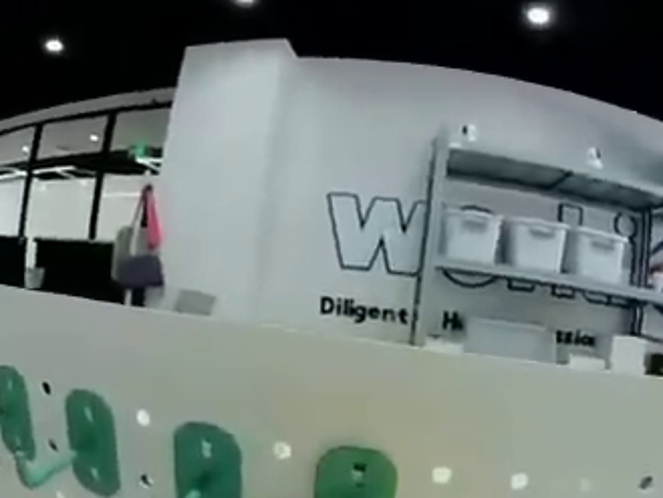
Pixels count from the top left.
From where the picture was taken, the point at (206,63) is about 2.55 meters away.
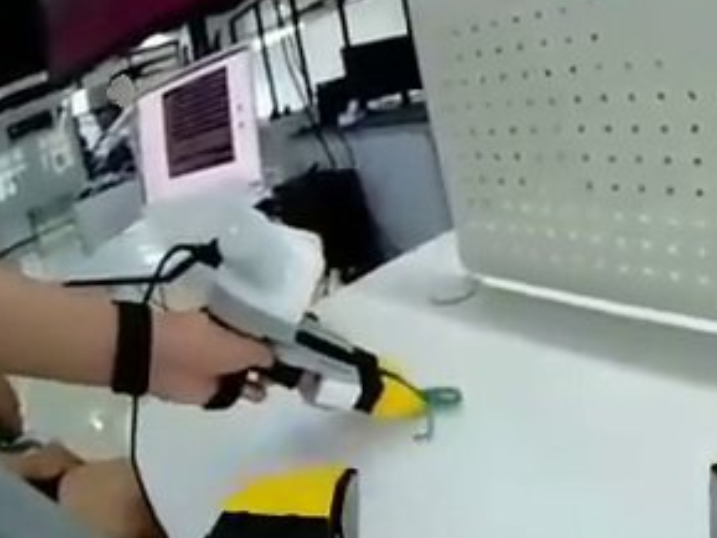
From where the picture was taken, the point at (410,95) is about 3.00 meters away.
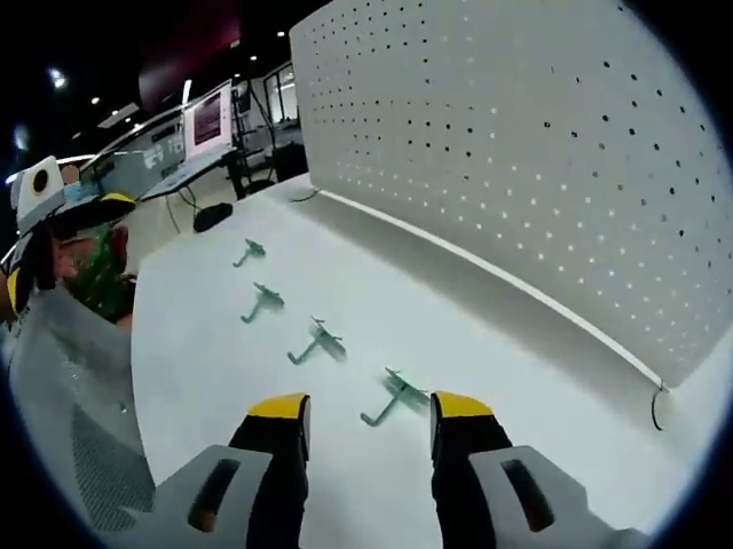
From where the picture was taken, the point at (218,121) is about 0.52 meters away.
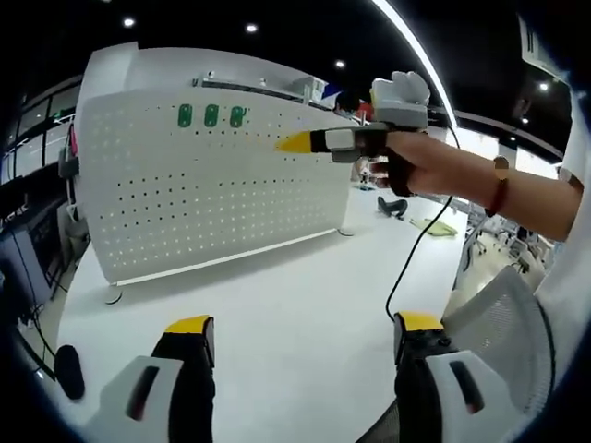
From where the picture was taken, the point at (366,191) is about 1.49 meters away.
